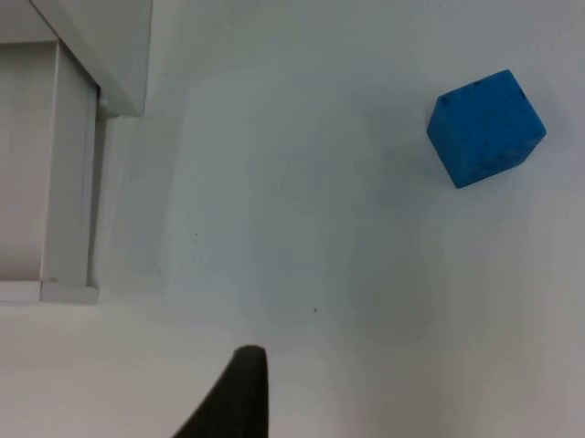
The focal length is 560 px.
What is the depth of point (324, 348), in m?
0.36
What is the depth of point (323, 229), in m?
0.39
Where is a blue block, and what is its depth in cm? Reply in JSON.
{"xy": [485, 128], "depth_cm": 34.6}
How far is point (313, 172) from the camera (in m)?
0.40
